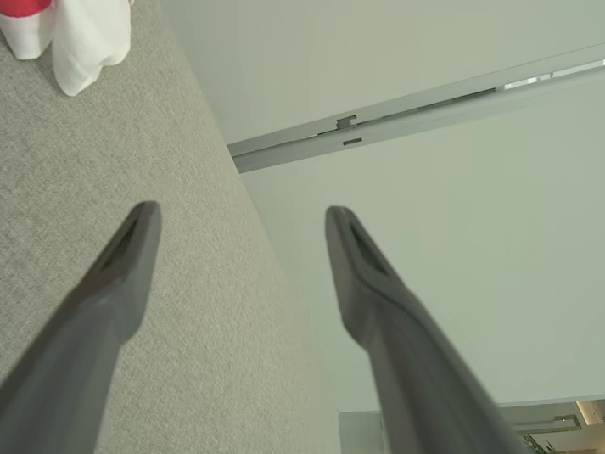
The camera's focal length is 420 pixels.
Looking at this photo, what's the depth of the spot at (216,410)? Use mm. 273 millimeters.
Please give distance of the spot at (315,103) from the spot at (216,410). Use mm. 564 millimeters.
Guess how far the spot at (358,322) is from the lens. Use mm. 88 millimeters.
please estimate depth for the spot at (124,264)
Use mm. 80 millimeters.
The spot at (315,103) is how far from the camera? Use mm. 719 millimeters.
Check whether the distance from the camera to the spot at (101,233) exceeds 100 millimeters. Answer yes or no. Yes.
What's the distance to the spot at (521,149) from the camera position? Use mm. 773 millimeters.
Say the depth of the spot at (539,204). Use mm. 845 millimeters.
